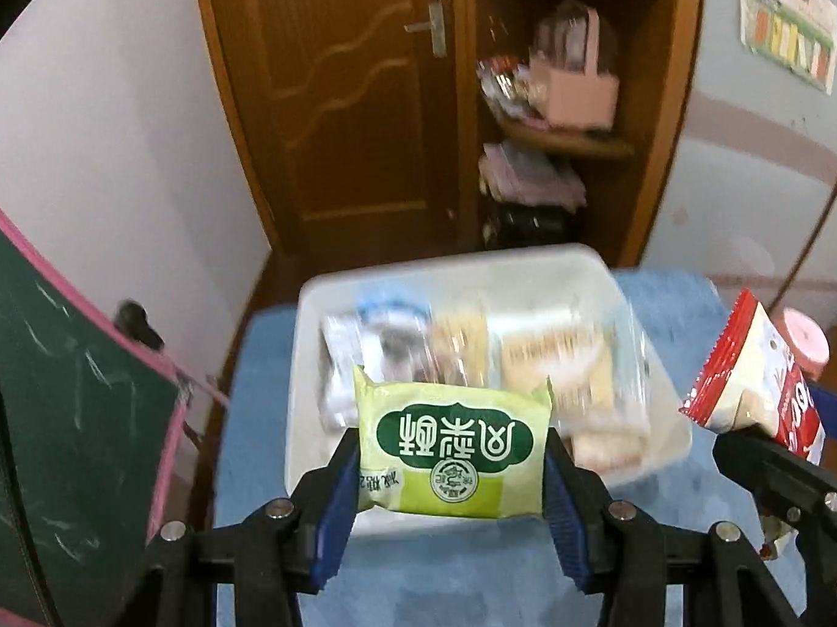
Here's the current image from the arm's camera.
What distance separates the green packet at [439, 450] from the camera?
Around 9.9 cm.

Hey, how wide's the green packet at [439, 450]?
Probably around 5.1 cm.

